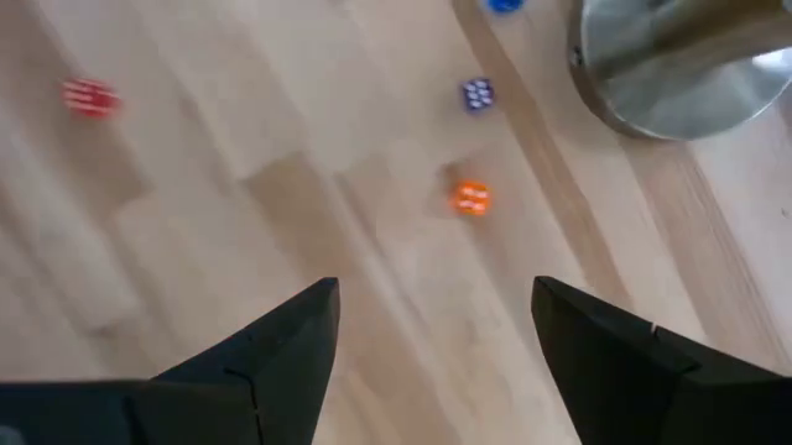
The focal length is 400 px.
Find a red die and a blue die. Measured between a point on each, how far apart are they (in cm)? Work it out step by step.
Red die: at (89, 97), depth: about 19.7 cm
Blue die: at (478, 93), depth: about 19.5 cm
Difference across the image: about 19.1 cm
Depth difference = 19.7 - 19.5 = 0.2 cm
Total distance = sqrt(difference across the image^2 + depth difference^2) = sqrt(19.1^2 + 0.2^2) = 19.1 cm
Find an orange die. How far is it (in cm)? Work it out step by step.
Pixel: (470, 198)
Opposite edges: (451, 195), (490, 199)
Apparent span = sqrt((490 - 451)^2 + (199 - 195)^2) = 39 px
Actual span: about 2.0 cm
Distance = focal length * actual span / apparent span = 400 * 2.0 / 39 = 20.5 cm
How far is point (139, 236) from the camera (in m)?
0.218
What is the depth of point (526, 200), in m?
0.209
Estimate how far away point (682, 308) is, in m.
0.215
